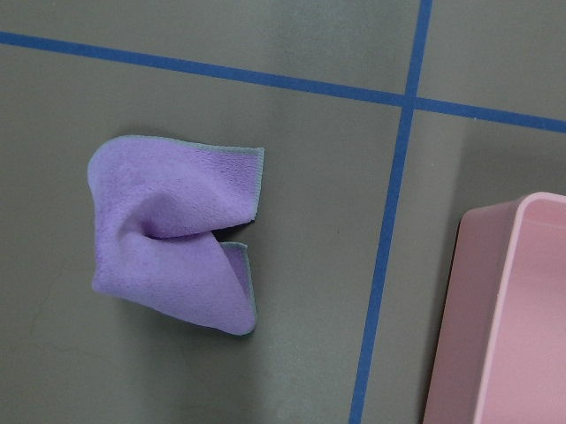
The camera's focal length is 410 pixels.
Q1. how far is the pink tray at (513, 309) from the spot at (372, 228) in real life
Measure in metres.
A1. Roughly 0.136 m in a straight line.

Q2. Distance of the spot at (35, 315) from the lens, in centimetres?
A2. It's roughly 35.6 cm from the lens.

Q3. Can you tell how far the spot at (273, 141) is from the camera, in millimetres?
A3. Looks like 350 mm.

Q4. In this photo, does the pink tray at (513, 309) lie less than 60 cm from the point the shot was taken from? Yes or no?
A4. Yes.

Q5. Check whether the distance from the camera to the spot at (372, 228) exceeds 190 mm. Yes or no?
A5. Yes.

